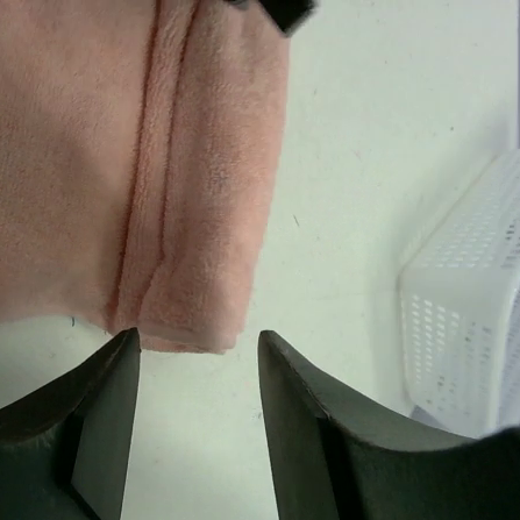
Please report the left/right offset of the pink towel near [31, 157] from the gripper.
A: left: 6 cm
B: right: 6 cm
A: left: 6 cm
Tool tip moves 2.8 cm along its heading. Still short of the pink towel near [31, 157] afterwards?
A: Yes
B: No
A: Yes
my fingertips and the basket near [484, 285], less than 17 cm apart?
A: No
B: Yes
A: No
